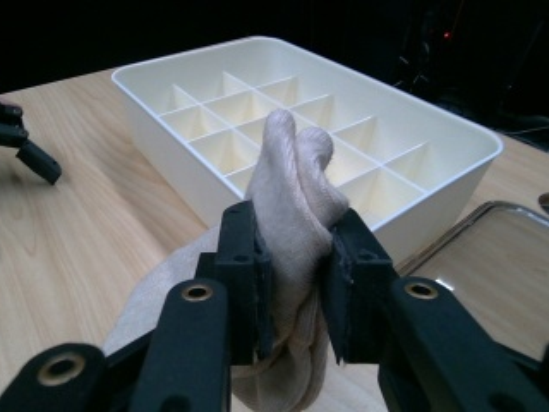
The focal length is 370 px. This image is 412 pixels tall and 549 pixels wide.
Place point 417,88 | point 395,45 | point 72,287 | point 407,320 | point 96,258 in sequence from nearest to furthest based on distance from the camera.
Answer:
point 407,320
point 72,287
point 96,258
point 395,45
point 417,88

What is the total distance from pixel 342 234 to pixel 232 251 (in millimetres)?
26

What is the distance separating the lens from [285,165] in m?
0.09

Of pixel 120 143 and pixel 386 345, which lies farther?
pixel 120 143

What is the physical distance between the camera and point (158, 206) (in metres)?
0.32

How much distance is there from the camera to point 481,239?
1.012 feet

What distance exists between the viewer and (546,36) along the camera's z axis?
1704 mm

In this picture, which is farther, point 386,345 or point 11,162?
point 11,162

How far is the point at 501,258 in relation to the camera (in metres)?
0.29

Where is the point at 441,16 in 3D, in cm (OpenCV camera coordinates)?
(80.8, -92.0, 184.3)

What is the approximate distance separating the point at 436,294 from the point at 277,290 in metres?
0.04

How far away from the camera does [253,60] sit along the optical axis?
437 millimetres

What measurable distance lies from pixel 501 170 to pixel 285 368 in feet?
1.23

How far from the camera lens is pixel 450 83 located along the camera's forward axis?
206.5 cm

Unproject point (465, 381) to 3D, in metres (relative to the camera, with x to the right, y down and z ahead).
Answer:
(0.025, 0.023, 0.050)

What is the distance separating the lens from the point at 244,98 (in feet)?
1.27

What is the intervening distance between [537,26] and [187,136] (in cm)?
184.7

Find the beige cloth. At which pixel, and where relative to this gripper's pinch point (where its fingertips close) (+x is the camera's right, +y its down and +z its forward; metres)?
(290, 184), offset (0.001, -0.014, -0.024)

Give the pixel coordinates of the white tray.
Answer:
(441, 172)
